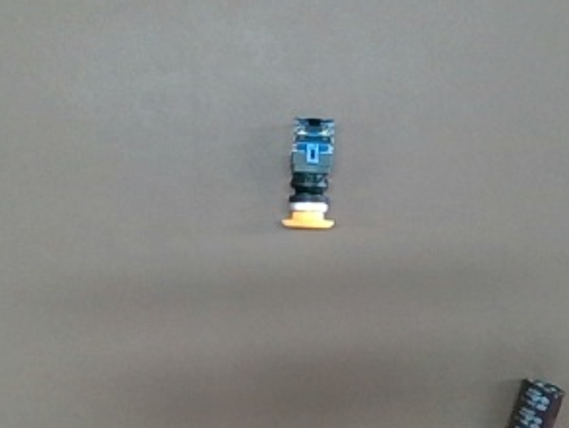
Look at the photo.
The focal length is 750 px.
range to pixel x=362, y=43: 578 millimetres
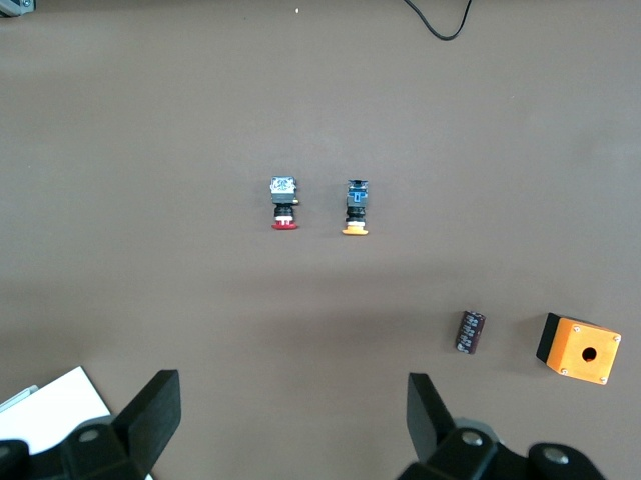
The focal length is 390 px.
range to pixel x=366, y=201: 572 millimetres
